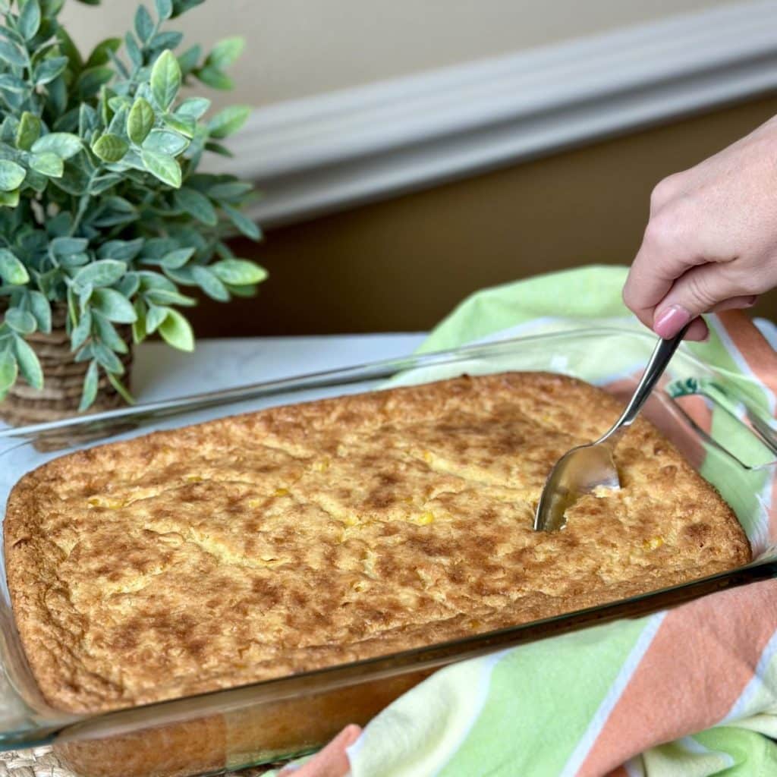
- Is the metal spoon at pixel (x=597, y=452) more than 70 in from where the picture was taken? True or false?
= false
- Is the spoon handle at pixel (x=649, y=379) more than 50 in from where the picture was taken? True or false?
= false
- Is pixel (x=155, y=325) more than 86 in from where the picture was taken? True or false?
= false
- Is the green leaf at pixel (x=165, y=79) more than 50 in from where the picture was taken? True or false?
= false
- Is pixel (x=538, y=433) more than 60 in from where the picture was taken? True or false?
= false
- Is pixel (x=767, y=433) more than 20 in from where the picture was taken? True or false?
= true
